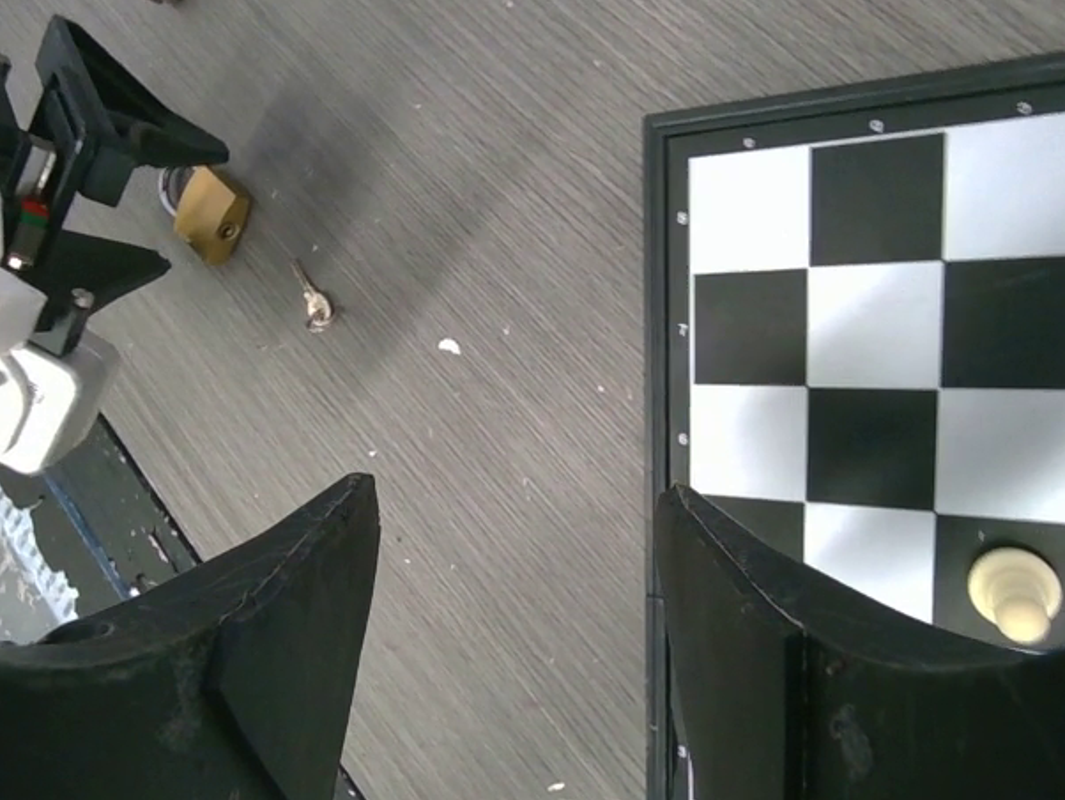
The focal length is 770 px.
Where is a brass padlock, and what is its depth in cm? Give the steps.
Pixel: (211, 207)
Edge pixels: (192, 247), (228, 180)
Apparent span = √((228 − 192)² + (247 − 180)²) = 76 px
Real span ≈ 3.7 cm
Distance from the camera = focal length × real span ÷ apparent span = 770 × 3.7 ÷ 76 = 37.5 cm
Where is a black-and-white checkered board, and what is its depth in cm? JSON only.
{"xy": [982, 344], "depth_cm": 20.7}
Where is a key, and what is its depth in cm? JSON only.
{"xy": [315, 301], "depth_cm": 34.2}
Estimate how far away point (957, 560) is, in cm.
21.5
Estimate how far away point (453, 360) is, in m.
0.313
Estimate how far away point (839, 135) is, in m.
0.220
